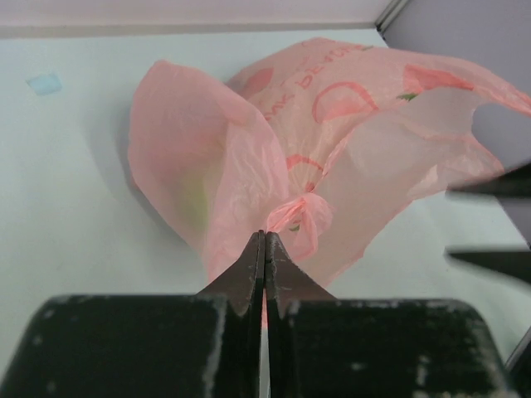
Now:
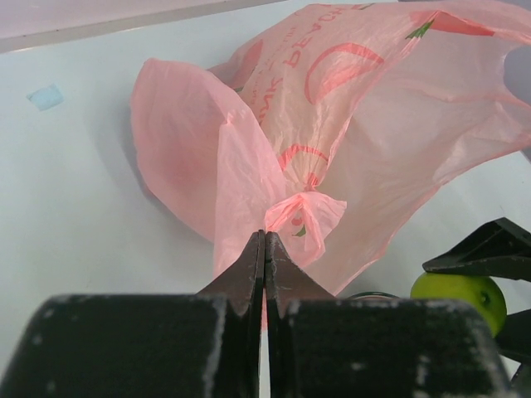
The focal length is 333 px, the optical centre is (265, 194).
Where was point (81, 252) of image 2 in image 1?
[57, 238]
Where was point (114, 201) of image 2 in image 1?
[98, 193]
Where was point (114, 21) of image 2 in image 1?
[123, 26]
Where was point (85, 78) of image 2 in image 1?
[86, 72]
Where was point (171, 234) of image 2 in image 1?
[152, 232]
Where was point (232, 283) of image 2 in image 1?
on the gripper
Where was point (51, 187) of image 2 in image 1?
[35, 171]
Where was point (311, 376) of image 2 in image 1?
on the gripper
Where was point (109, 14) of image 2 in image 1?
[119, 18]
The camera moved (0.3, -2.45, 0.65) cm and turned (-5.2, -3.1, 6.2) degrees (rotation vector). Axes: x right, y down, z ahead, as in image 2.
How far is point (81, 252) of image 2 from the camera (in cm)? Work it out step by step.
In image 1: (57, 238)
Lens distortion: small
Corrected for the turn = (57, 238) rotated by (5.2, 3.1, -6.2) degrees = (87, 227)
Disparity in y = 227 - 252 = -25 px
Pixels from centre = 227 - 194 = 33 px
Depth = (focal length × move down - pixels from centre × move ahead) / disparity = (333 × (-2.45) - 33 × 0.65) / (-25) = (-815.85 - 21.45) / (-25) = -837.3 / (-25) = 33.5 cm
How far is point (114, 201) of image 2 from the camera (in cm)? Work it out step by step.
In image 1: (98, 193)
Lens distortion: small
Corrected for the turn = (98, 193) rotated by (5.2, 3.1, -6.2) degrees = (119, 180)
Disparity in y = 180 - 201 = -21 px
Pixels from centre = 180 - 194 = -14 px
Depth = (focal length × move down - pixels from centre × move ahead) / disparity = (333 × (-2.45) - (-14) × 0.65) / (-21) = (-815.85 - (-9.1)) / (-21) = -806.75 / (-21) = 38.4 cm
